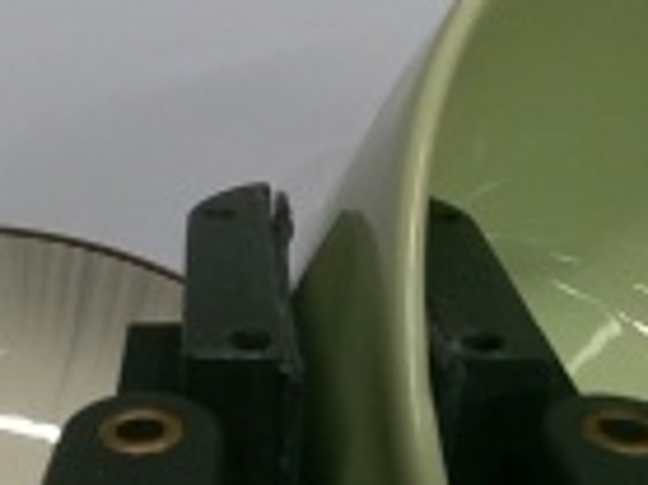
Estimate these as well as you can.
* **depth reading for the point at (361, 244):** 8.6 cm
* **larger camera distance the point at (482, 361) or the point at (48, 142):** The point at (48, 142)
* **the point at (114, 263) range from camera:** 19.0 cm
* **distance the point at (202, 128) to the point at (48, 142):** 3.8 cm
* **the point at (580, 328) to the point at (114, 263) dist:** 8.4 cm
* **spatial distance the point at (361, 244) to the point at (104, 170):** 16.4 cm
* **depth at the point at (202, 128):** 25.3 cm
